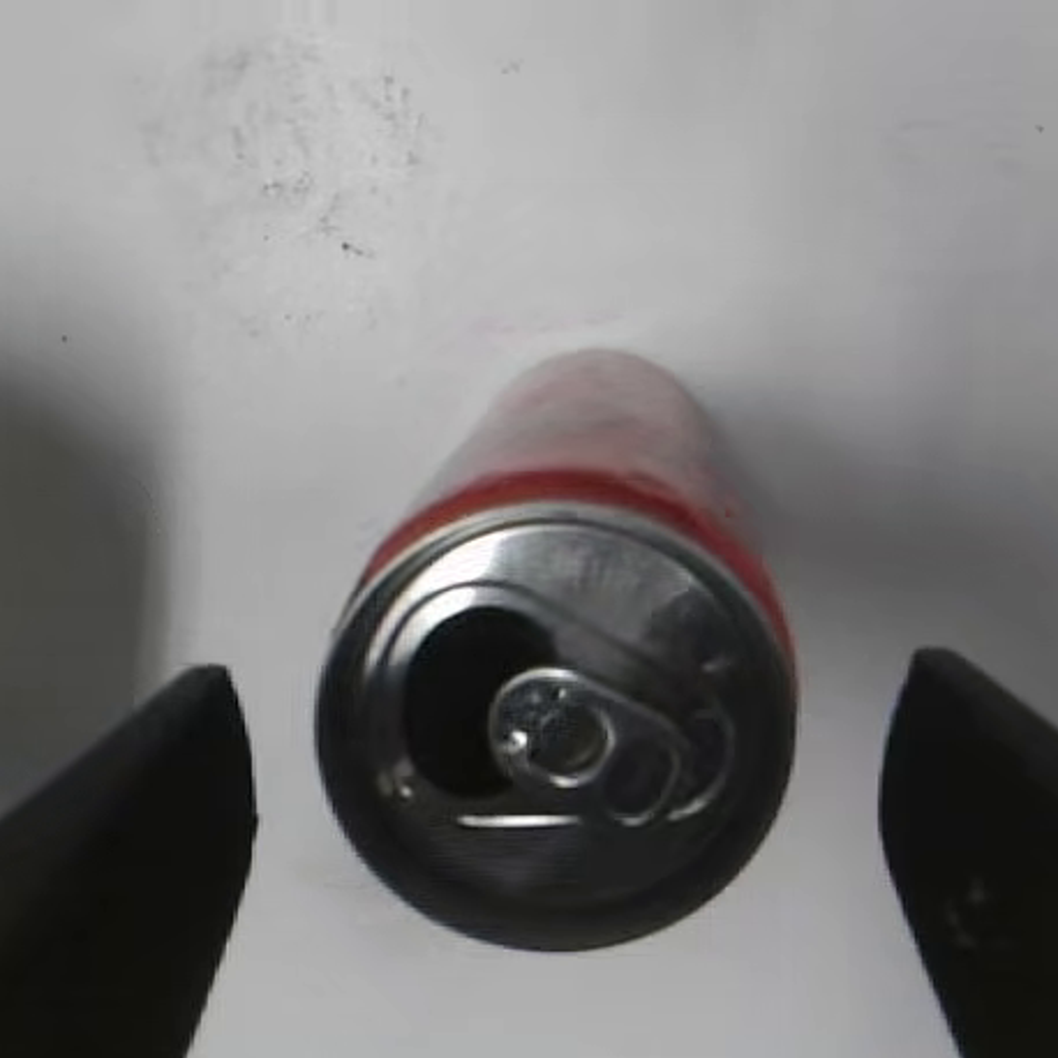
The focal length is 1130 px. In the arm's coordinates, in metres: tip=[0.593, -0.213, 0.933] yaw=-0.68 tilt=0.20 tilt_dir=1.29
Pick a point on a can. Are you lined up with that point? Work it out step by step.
Can: pixel (560, 740)
Spot straight below the gripper: (574, 730)
Gap right in the picture ≈ -0.002 m
Gap up in the picture ≈ -0.001 m
Picture right, in the arm's axes = (cos(yaw), sin(yaw)) = (cos(-0.68), sin(-0.68)) = (0.778, -0.629)
Picture up, in the arm's axes = (-sin(yaw), cos(yaw)) = (0.629, 0.778)
Move = gap right × picture right + gap up × picture up = -0.002 × (0.778, -0.629) + (-0.001) × (0.629, 0.778) = (-0.002, 0.000) m
Target = tip + move = (0.593, -0.213) + (-0.002, 0.000) = (0.591, -0.213) m
Distance to move = √((-0.002)² + 0.000²) = 0.002 m
Lined up (within 0.02 m)? 0.002 < 0.02, so yes
